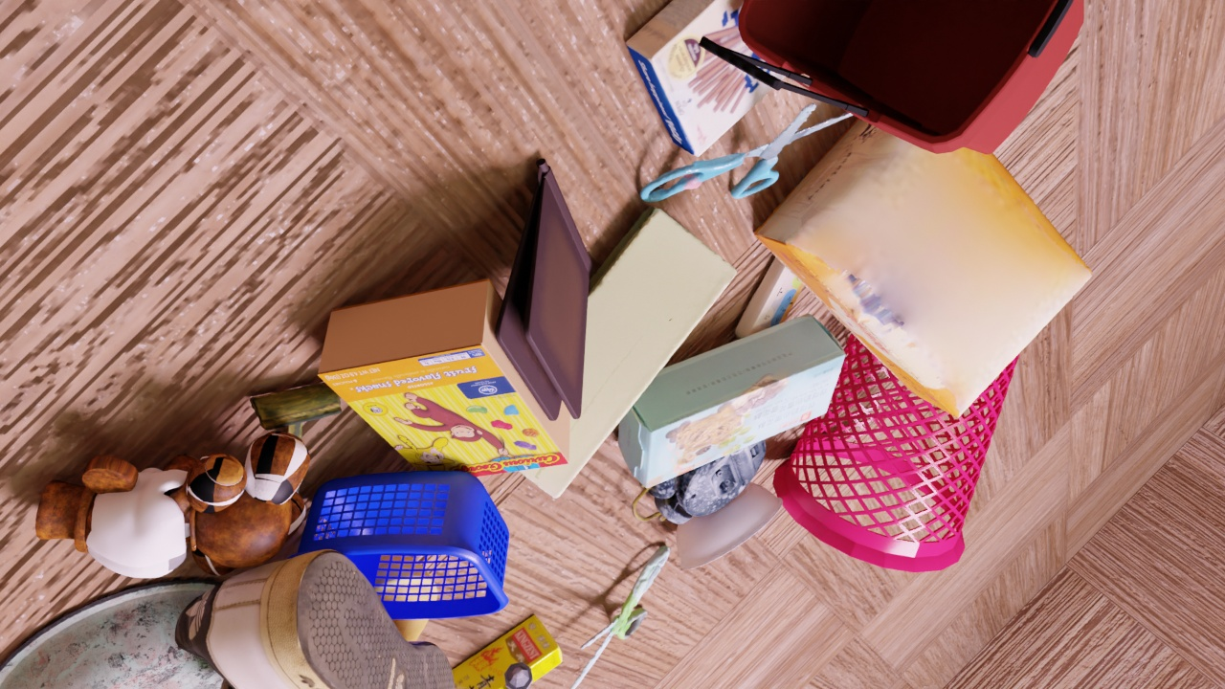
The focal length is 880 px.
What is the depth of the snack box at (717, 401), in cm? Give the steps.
Edges: (618, 444), (844, 351)
Actual span ≈ 18.7 cm
Span in the image = √((844 − 618)² + (444 − 351)²) = 244 px
Depth = focal length × actual span / span in the image = 880 × 18.7 / 244 = 67.4 cm
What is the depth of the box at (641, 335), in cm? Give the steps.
Edges: (704, 243), (522, 475)
Actual span ≈ 18.9 cm
Span in the image = √((704 − 522)² + (475 − 243)²) = 295 px
Depth = focal length × actual span / span in the image = 880 × 18.9 / 295 = 56.4 cm
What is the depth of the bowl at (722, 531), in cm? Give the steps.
Edges: (677, 560), (780, 499)
Actual span ≈ 10.8 cm
Span in the image = √((780 − 677)² + (560 − 499)²) = 120 px
Depth = focal length × actual span / span in the image = 880 × 10.8 / 120 = 79.2 cm
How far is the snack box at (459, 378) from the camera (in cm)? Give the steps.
Edges: (331, 313), (566, 462)
Actual span ≈ 15.3 cm
Span in the image = √((566 − 331)² + (462 − 313)²) = 278 px
Depth = focal length × actual span / span in the image = 880 × 15.3 / 278 = 48.4 cm
